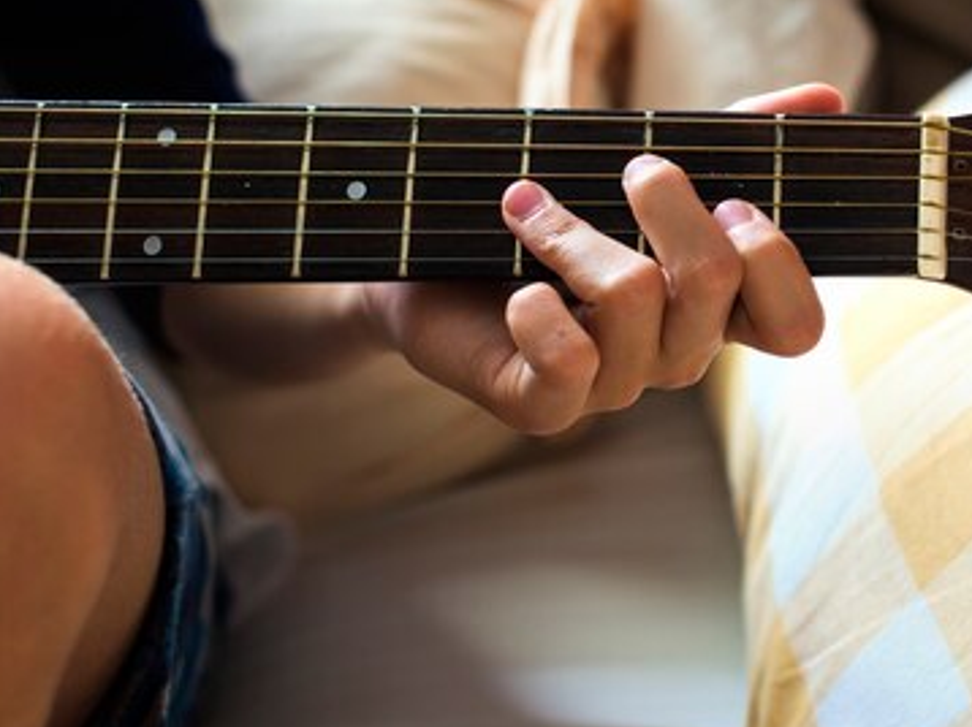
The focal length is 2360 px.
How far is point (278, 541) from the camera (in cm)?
85.3
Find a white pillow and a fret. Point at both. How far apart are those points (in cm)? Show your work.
White pillow: pixel (381, 42), depth ≈ 87.3 cm
Fret: pixel (153, 191), depth ≈ 66.7 cm
Difference in the image plane ≈ 7.0 cm
Depth difference = 87.3 − 66.7 = 20.6 cm
Straight-line distance = √(difference in the image plane² + depth difference²) = √(7.0² + 20.6²) = 21.8 cm
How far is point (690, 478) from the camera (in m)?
0.892
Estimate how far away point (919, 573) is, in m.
0.690
